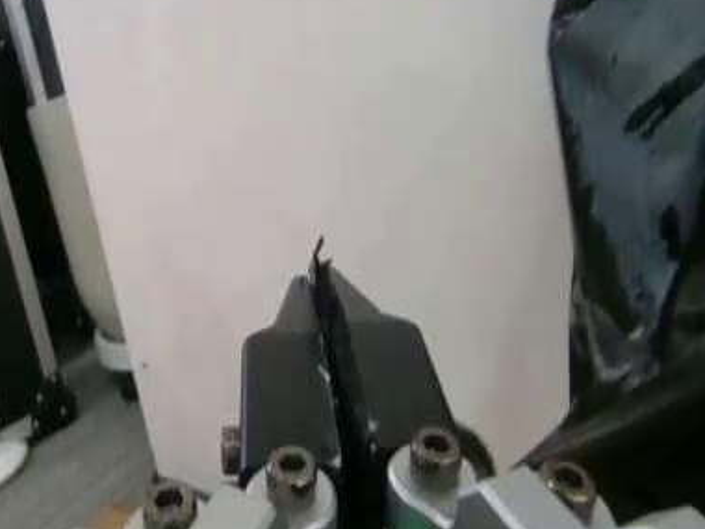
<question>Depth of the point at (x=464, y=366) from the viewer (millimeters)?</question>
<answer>527 millimetres</answer>
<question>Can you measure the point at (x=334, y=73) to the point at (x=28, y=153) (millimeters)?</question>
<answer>1111 millimetres</answer>
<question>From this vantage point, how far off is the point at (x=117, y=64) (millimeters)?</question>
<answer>679 millimetres</answer>
